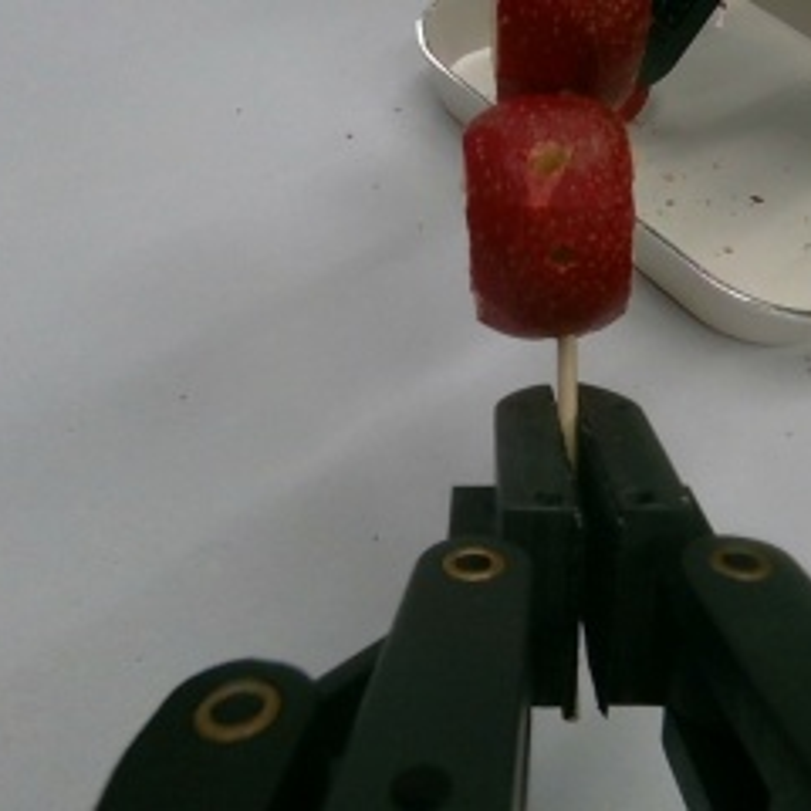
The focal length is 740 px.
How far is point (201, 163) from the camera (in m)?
0.191
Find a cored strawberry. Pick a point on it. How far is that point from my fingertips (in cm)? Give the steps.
Where the fingertips would meet: at (546, 454), depth ≈ 11.4 cm
Cored strawberry: at (545, 143), depth ≈ 7.6 cm
Forward = object depth - fingertip depth = 7.6 - 11.4 = -3.8 cm
Right of the fingertips ≈ -0.3 cm
Down from the fingertips ≈ -3.5 cm
Total distance = √(forward² + right² + down²) = √((-3.8)² + (-0.3)² + (-3.5)²) = 5.2 cm
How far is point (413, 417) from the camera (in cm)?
15.5
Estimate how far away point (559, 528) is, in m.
0.077
